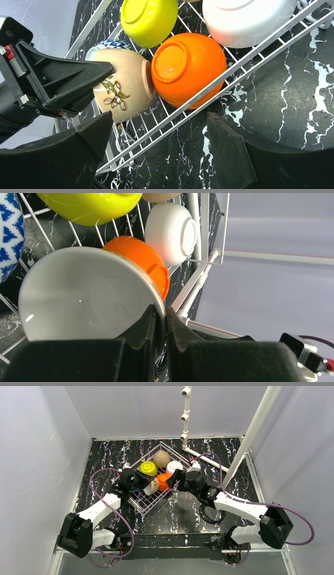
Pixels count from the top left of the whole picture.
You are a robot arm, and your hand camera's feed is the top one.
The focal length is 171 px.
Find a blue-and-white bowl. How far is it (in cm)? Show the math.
Position in the image: (110, 44)
Opposite edges: (86, 52), (127, 42)
Apparent size = sqrt((127 - 86)^2 + (52 - 42)^2) = 42 px
Real size ≈ 8.4 cm
Depth = focal length * real size / apparent size = 171 * 8.4 / 42 = 34.2 cm
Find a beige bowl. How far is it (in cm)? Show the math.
Position in the image: (124, 89)
Opposite edges: (96, 84), (150, 72)
Apparent size = sqrt((150 - 96)^2 + (84 - 72)^2) = 55 px
Real size ≈ 7.4 cm
Depth = focal length * real size / apparent size = 171 * 7.4 / 55 = 23.0 cm
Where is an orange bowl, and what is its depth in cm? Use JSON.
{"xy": [184, 66], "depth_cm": 21.2}
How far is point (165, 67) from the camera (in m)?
0.228
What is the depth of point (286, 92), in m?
0.229
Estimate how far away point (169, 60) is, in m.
0.226
